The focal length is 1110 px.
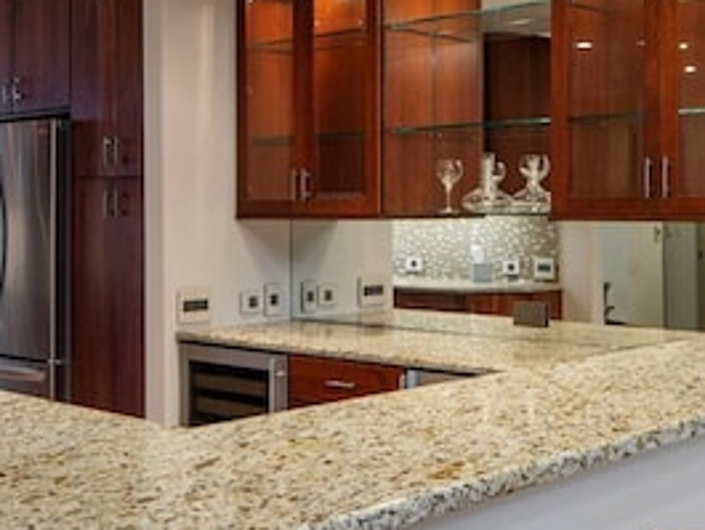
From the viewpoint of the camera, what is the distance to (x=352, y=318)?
4728 millimetres

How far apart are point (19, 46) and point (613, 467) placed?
12.0 feet

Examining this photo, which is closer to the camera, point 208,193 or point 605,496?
point 605,496

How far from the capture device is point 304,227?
15.7ft

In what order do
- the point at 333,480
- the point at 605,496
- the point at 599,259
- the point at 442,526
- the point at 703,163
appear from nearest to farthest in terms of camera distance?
1. the point at 333,480
2. the point at 442,526
3. the point at 605,496
4. the point at 703,163
5. the point at 599,259

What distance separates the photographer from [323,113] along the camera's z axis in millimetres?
4274

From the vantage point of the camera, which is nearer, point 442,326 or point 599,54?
point 599,54

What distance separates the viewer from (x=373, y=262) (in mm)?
4889

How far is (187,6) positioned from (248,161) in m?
0.67

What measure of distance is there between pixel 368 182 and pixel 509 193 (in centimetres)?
54

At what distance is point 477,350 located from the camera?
12.3 feet

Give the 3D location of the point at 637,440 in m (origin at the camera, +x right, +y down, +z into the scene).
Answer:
(0.42, 0.26, 1.69)

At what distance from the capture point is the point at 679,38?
3.24 metres

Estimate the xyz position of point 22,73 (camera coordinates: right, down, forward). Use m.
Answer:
(-1.46, -0.85, 4.80)

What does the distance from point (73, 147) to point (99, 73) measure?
1.14 feet

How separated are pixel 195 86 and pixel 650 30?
1841 millimetres

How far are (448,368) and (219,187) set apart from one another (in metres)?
1.42

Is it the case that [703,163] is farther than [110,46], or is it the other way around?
[110,46]

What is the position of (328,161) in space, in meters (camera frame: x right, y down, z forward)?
(-0.09, -0.40, 4.28)

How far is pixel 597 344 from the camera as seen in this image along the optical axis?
3.83 m

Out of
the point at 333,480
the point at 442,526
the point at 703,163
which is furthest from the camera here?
the point at 703,163

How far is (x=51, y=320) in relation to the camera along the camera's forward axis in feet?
15.1

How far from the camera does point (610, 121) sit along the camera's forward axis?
11.3 feet
